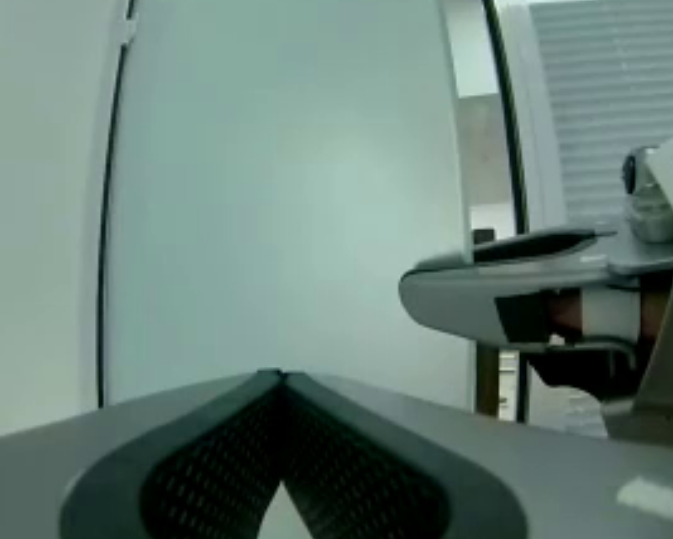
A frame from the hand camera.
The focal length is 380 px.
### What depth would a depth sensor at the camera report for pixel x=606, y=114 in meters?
0.499 m.

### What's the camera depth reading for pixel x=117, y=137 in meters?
0.797 m.

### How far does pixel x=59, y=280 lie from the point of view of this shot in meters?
0.845 m.

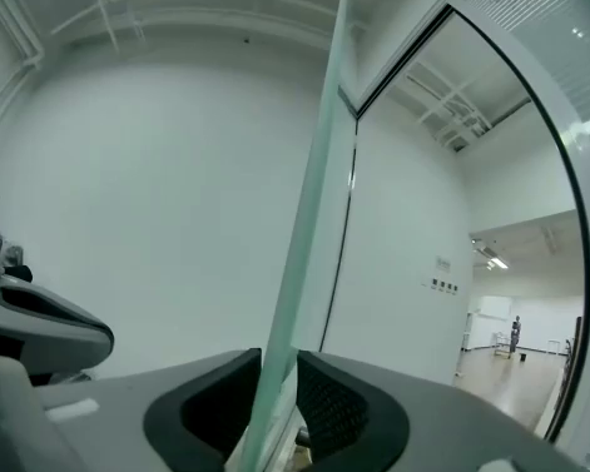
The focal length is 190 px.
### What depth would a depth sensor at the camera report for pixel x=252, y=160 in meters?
1.194 m.

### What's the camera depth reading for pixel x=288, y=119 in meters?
1.336 m.

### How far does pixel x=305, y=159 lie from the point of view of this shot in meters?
1.305 m.

